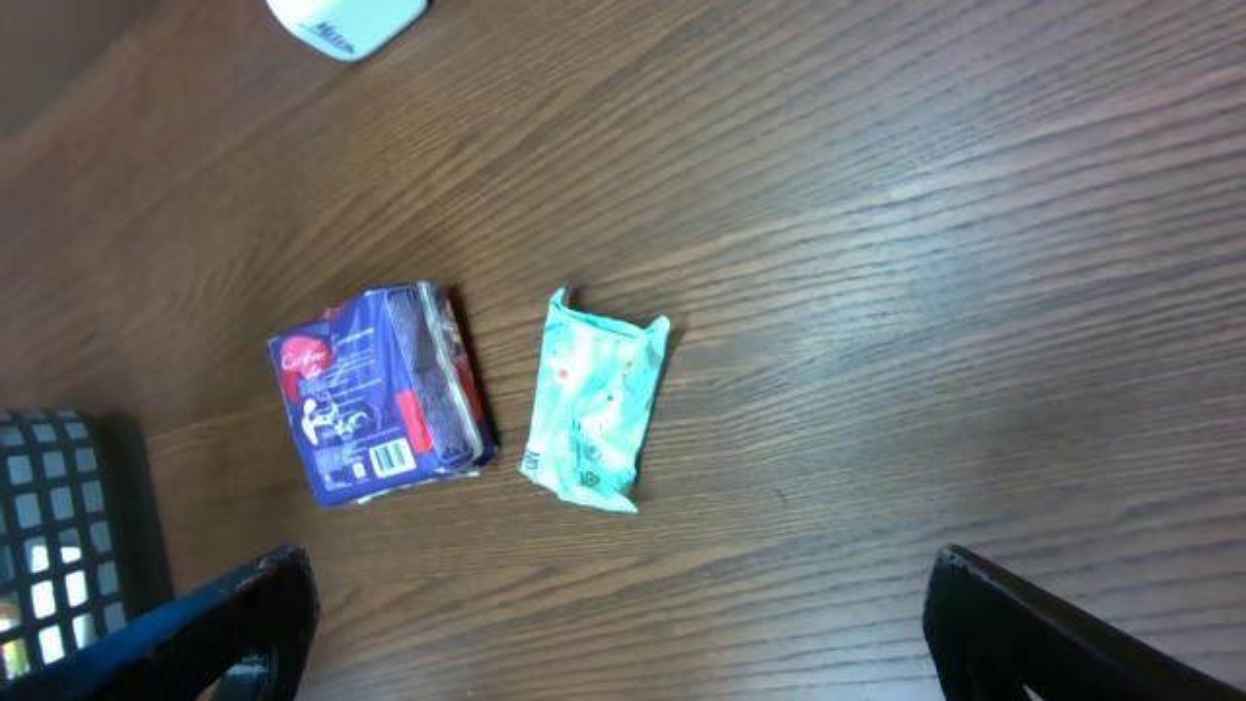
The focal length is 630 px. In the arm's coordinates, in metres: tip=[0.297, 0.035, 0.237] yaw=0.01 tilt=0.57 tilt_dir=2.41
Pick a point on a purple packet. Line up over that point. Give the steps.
Purple packet: pixel (374, 367)
Spot straight below the gripper: (832, 393)
Offset right in the picture ≈ -0.257 m
Offset up in the picture ≈ 0.007 m
Picture right, in the arm's axes = (cos(yaw), sin(yaw)) = (cos(0.01), sin(0.01)) = (1.000, 0.010)
Picture up, in the arm's axes = (-sin(yaw), cos(yaw)) = (-0.010, 1.000)
Move = offset right × picture right + offset up × picture up = -0.257 × (1.000, 0.010) + 0.007 × (-0.010, 1.000) = (-0.257, 0.004) m
New position = tip + move = (0.297, 0.035) + (-0.257, 0.004) = (0.040, 0.039) m
Length of the move = √((-0.257)² + 0.004²) = 0.257 m
Lined up to begin with (within 0.02 m)? 0.257 ≥ 0.02, so no
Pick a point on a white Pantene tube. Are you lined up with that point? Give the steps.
White Pantene tube: pixel (343, 28)
Spot straight below the gripper: (832, 393)
Offset right in the picture ≈ -0.312 m
Offset up in the picture ≈ 0.230 m
Picture right, in the arm's axes = (cos(yaw), sin(yaw)) = (cos(0.01), sin(0.01)) = (1.000, 0.010)
Picture up, in the arm's axes = (-sin(yaw), cos(yaw)) = (-0.010, 1.000)
Move = offset right × picture right + offset up × picture up = -0.312 × (1.000, 0.010) + 0.230 × (-0.010, 1.000) = (-0.314, 0.227) m
New position = tip + move = (0.297, 0.035) + (-0.314, 0.227) = (-0.017, 0.262) m
Length of the move = √((-0.314)² + 0.227²) = 0.387 m
Lined up (within 0.02 m)? 0.387 ≥ 0.02, so no
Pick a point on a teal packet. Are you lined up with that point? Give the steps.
Teal packet: pixel (604, 353)
Spot straight below the gripper: (832, 393)
Offset right in the picture ≈ -0.117 m
Offset up in the picture ≈ 0.018 m
Picture right, in the arm's axes = (cos(yaw), sin(yaw)) = (cos(0.01), sin(0.01)) = (1.000, 0.010)
Picture up, in the arm's axes = (-sin(yaw), cos(yaw)) = (-0.010, 1.000)
Move = offset right × picture right + offset up × picture up = -0.117 × (1.000, 0.010) + 0.018 × (-0.010, 1.000) = (-0.117, 0.017) m
New position = tip + move = (0.297, 0.035) + (-0.117, 0.017) = (0.180, 0.052) m
Length of the move = √((-0.117)² + 0.017²) = 0.118 m
Lined up (within 0.02 m)? 0.118 ≥ 0.02, so no
